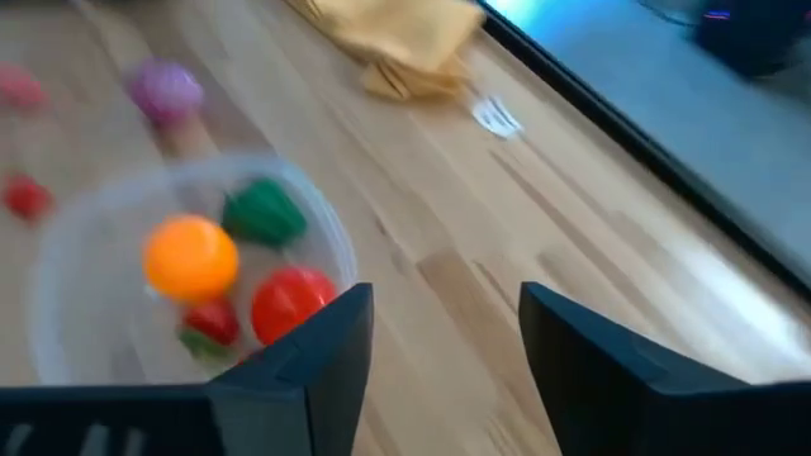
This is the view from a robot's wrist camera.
To push the orange toy fruit at pixel (190,253) off the nearer of the photo's left and right edges, which side of it do I poke, left or right?
Right.

If you counted objects on each side of the photo's vertical midline, which side's count, right or left, would include the orange toy fruit at pixel (190,253)?
Left.

